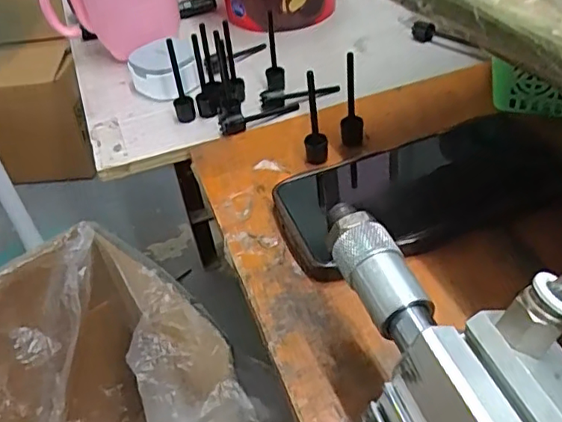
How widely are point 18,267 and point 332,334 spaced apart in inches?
21.81

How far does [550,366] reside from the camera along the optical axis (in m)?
0.155

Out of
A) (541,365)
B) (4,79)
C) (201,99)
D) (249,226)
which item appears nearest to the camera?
(541,365)

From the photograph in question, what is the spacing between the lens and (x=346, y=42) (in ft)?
1.662

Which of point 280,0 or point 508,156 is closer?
point 508,156

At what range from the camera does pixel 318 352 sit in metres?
0.271

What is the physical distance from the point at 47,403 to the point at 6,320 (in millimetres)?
145

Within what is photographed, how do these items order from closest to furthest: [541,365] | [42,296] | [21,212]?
[541,365]
[42,296]
[21,212]

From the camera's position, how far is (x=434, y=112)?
40.8 centimetres

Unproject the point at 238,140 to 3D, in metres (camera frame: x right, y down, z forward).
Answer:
(-0.029, -0.049, 0.401)

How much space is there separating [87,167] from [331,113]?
1205 millimetres

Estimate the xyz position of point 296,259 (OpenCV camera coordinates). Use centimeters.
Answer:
(0.8, 2.6, 31.6)

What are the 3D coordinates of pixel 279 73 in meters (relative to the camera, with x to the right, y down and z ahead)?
(-0.001, -0.106, 0.444)

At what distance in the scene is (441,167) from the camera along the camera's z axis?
1.609ft

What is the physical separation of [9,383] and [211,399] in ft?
1.133

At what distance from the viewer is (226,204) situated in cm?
35.4

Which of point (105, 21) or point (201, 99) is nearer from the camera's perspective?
point (201, 99)

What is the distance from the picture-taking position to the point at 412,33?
49.1cm

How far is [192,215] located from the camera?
119.6 centimetres

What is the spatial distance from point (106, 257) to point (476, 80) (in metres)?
0.547

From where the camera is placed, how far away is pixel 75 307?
73.8cm

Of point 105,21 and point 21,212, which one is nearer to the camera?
point 105,21

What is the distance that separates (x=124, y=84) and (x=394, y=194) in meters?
0.247
